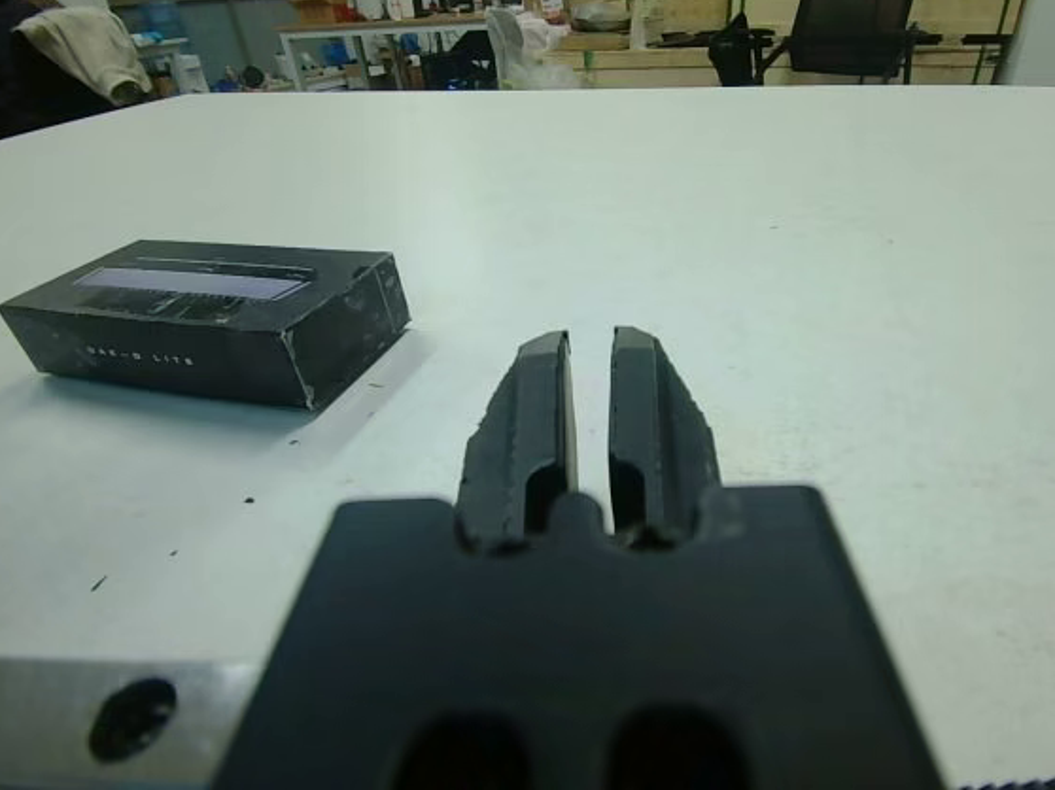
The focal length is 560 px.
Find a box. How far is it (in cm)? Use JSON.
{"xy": [235, 322], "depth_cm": 15.4}
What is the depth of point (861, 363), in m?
0.167
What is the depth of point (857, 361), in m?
0.168
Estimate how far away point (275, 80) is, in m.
4.065
